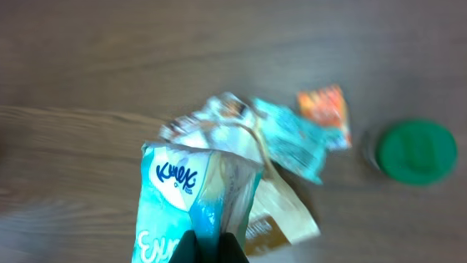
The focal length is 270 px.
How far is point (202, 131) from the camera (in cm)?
36.5
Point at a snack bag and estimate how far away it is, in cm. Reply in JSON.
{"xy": [322, 103], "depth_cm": 32.8}
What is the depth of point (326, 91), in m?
0.33
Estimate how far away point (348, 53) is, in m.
0.34
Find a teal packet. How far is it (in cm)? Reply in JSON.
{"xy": [296, 138], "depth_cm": 32.6}
